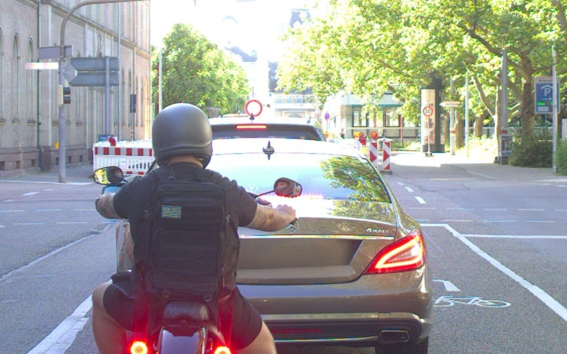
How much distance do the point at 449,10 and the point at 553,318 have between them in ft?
196

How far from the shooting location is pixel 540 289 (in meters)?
16.4

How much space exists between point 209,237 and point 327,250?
278cm

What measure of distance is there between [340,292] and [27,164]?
45.9 metres

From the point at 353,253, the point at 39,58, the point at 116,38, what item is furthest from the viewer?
the point at 116,38

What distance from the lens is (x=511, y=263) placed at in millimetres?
19874

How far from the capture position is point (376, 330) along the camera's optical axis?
31.5ft

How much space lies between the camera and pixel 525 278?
1766cm

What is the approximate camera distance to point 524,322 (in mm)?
13737

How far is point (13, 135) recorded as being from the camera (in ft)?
160

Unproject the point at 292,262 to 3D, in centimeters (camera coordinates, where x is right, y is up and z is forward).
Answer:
(5, -48, 976)

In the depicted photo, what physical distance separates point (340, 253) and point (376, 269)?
218 mm

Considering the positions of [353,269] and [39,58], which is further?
[39,58]

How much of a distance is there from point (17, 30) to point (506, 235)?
3133 centimetres

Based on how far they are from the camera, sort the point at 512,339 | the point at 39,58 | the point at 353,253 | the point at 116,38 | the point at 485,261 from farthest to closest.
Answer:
the point at 116,38 > the point at 39,58 > the point at 485,261 > the point at 512,339 > the point at 353,253

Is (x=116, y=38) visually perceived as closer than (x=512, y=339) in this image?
No

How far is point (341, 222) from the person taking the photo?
984cm

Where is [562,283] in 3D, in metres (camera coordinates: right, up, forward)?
(2.73, -1.04, 17.07)

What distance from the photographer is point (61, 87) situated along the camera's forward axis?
6084cm

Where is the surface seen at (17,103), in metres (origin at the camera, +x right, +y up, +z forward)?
(-8.20, 2.26, 53.95)

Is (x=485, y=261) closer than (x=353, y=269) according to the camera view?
No

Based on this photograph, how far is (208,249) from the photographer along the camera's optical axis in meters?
7.10

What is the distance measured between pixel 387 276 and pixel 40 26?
4905 centimetres
